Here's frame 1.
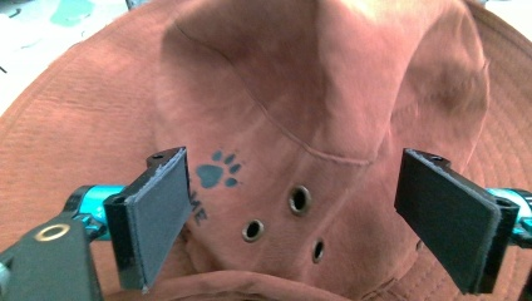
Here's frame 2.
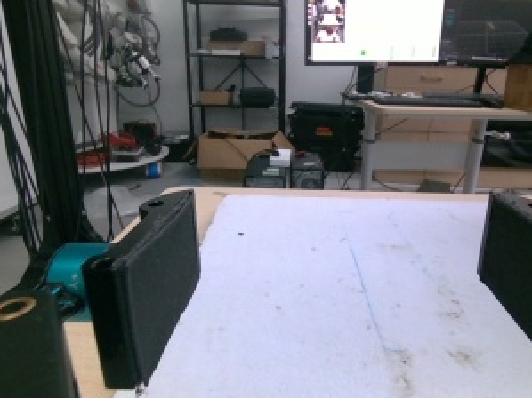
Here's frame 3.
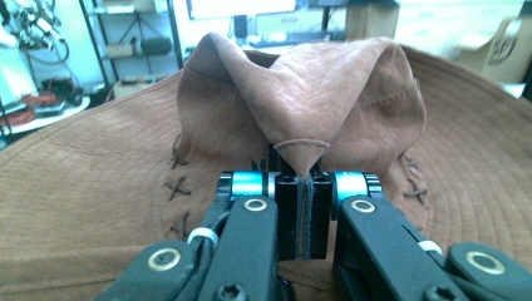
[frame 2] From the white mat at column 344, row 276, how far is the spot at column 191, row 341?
123 mm
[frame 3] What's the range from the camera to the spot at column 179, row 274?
53 mm
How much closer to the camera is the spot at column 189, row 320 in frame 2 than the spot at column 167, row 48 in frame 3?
2418 mm
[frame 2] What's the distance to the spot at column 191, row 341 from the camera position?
228 mm
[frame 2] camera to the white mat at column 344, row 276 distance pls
292 mm
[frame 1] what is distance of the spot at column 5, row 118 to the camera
151 mm
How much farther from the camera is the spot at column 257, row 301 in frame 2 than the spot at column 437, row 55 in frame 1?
151 mm
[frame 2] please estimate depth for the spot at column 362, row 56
1688 mm
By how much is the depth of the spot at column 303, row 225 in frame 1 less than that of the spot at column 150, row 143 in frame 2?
2855 mm
